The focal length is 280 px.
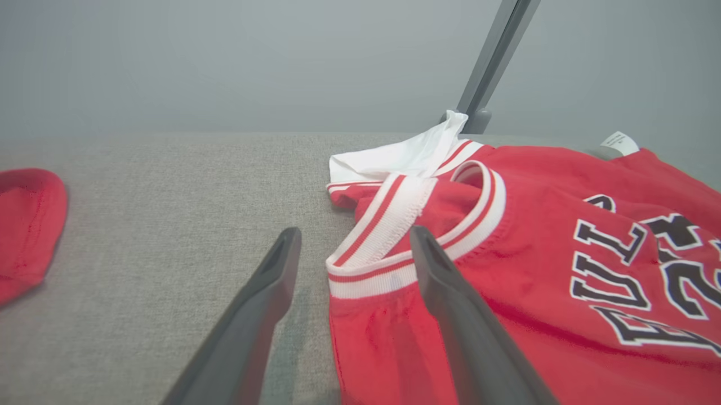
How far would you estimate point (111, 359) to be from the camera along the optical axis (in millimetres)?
118

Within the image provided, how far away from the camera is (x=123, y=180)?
19.1 cm

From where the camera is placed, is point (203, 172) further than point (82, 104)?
No

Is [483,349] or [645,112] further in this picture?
[645,112]

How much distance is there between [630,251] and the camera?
0.17 m

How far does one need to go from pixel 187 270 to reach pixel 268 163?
101 millimetres

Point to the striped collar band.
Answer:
[382,247]

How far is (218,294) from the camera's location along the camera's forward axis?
14.3 cm

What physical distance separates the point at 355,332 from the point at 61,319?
5.68 inches

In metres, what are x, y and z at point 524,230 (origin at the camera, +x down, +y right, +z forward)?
(0.009, 0.088, 0.148)

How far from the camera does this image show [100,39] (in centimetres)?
35.3

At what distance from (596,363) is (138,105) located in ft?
2.02

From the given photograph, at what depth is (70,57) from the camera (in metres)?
0.36

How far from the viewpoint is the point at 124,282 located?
0.465 ft

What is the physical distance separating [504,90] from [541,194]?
0.49m

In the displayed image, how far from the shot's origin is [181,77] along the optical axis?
1.357 ft

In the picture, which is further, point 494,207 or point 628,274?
point 628,274

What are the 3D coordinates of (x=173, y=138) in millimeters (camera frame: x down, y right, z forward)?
(-65, -162, 233)
